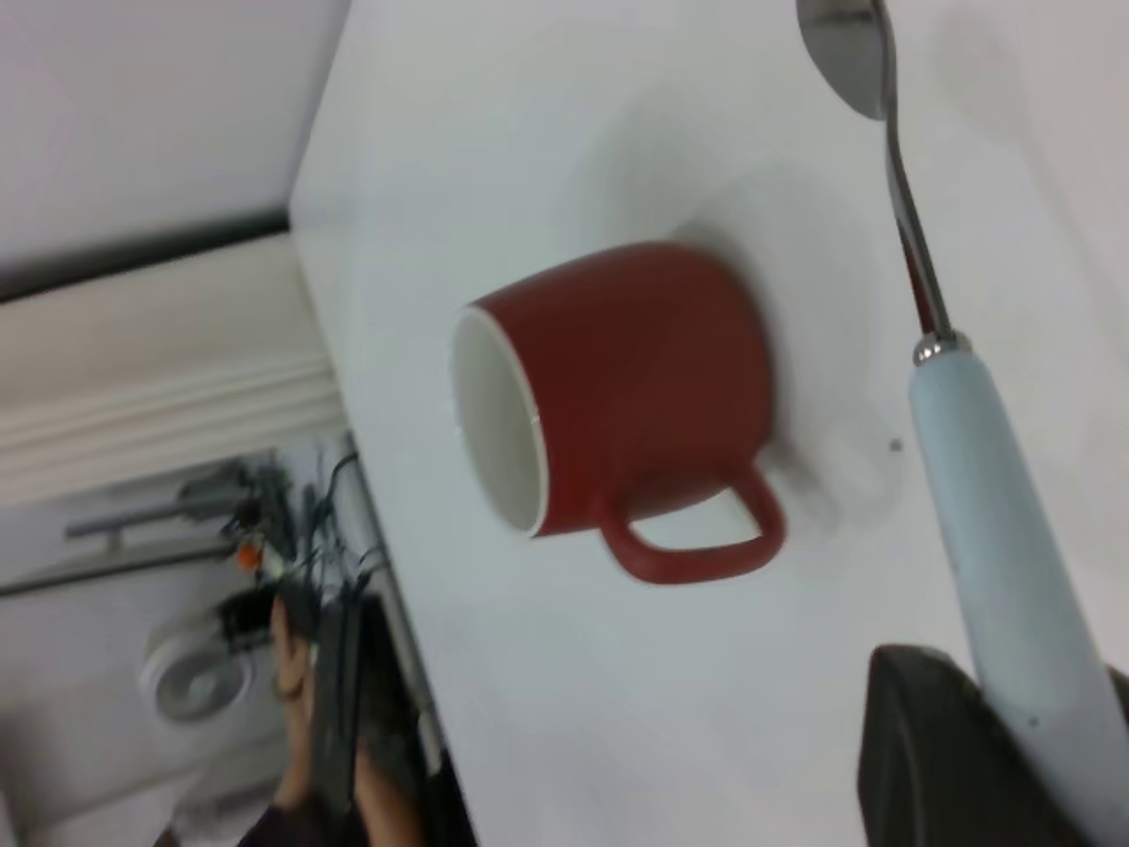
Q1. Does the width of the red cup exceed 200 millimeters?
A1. nope

